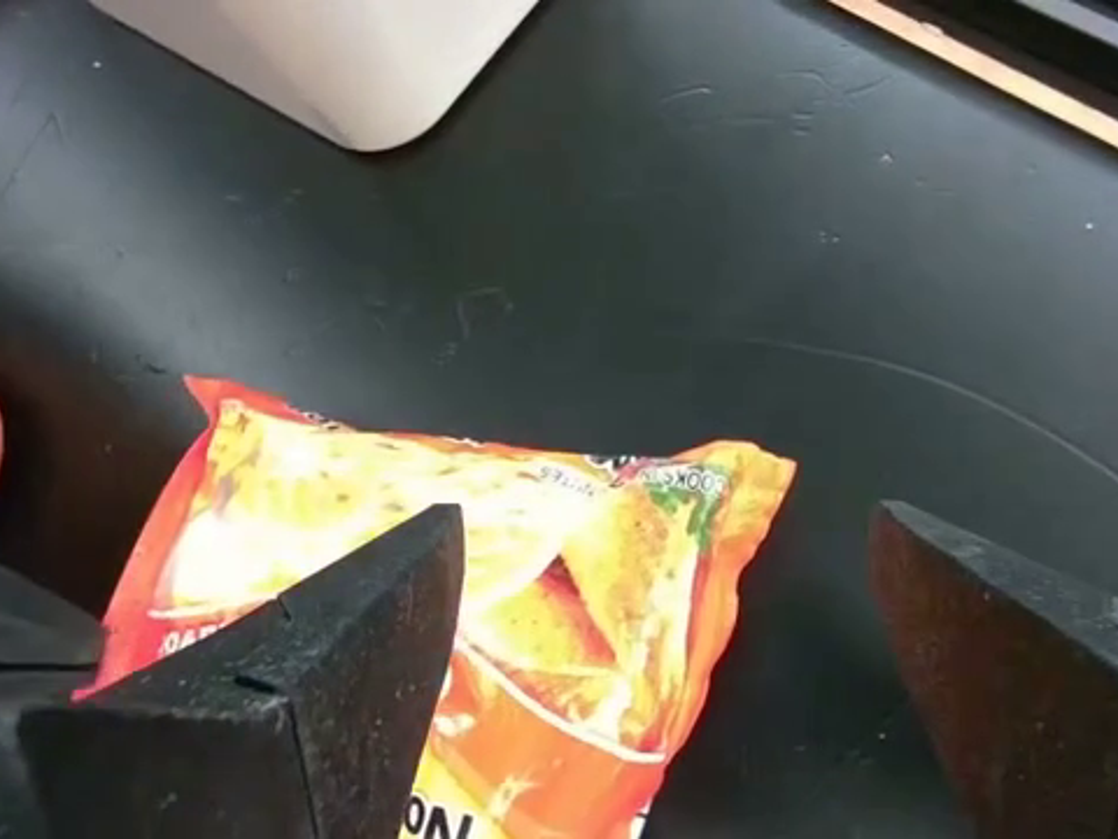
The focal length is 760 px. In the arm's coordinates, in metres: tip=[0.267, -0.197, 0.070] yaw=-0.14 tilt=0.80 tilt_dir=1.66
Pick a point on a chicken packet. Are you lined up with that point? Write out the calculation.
Chicken packet: at (609, 539)
Spot straight below the gripper: (711, 594)
Error right in the picture: about -0.018 m
Error up in the picture: about 0.010 m
Picture right, in the arm's axes = (cos(yaw), sin(yaw)) = (cos(-0.14), sin(-0.14)) = (0.990, -0.140)
Picture up, in the arm's axes = (-sin(yaw), cos(yaw)) = (0.140, 0.990)
Move = error right * picture right + error up * picture up = -0.018 * (0.990, -0.140) + 0.010 * (0.140, 0.990) = (-0.016, 0.012) m
New position = tip + move = (0.267, -0.197) + (-0.016, 0.012) = (0.251, -0.185) m
Distance to move = sqrt((-0.016)^2 + 0.012^2) = 0.02000 m
Lined up (within 0.02 m)? 0.02000 >= 0.02, so no
